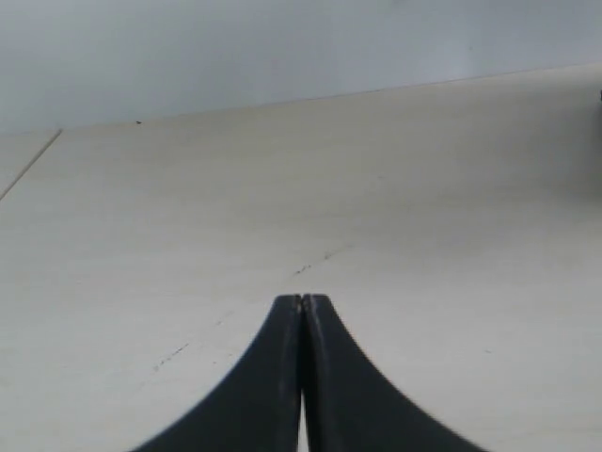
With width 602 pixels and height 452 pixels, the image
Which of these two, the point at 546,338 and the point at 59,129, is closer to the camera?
the point at 546,338

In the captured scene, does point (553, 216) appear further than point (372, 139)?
No

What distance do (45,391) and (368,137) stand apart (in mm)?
402

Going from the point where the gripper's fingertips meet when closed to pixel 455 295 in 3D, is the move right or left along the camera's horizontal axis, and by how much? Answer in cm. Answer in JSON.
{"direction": "right", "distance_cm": 10.9}

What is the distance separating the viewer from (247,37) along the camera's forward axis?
626mm

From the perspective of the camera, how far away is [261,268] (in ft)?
1.238

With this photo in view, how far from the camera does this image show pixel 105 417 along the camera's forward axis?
281 millimetres

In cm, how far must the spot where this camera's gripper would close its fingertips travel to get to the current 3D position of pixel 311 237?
28.5

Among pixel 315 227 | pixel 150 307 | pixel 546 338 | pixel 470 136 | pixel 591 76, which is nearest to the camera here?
pixel 546 338

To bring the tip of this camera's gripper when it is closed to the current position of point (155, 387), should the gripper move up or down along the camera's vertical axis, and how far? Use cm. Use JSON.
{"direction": "down", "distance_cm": 8.3}

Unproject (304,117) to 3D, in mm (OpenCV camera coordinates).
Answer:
(7, -118, 623)

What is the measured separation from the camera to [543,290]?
32.5 centimetres

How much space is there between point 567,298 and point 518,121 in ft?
0.927

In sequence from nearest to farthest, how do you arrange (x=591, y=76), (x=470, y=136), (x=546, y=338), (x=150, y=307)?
1. (x=546, y=338)
2. (x=150, y=307)
3. (x=470, y=136)
4. (x=591, y=76)

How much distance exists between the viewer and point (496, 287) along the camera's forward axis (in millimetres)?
332

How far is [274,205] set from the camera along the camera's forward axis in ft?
1.487

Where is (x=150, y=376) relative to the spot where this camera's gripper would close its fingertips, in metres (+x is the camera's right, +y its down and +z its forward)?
(-0.098, 0.079, 0.183)

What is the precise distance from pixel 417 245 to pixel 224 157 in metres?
0.268

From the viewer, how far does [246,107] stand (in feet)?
2.205

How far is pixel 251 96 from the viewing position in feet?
2.204

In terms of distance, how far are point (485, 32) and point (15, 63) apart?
0.640 meters

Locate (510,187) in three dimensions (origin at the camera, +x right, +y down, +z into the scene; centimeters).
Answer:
(19.6, -1.6, 43.3)

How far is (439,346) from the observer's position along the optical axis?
0.296 meters

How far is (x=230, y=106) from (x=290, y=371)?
0.630 m

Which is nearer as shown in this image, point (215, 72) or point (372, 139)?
point (372, 139)

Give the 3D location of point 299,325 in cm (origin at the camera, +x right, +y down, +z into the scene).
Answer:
(0.0, 2.5, 9.7)

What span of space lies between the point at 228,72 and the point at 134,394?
0.470m
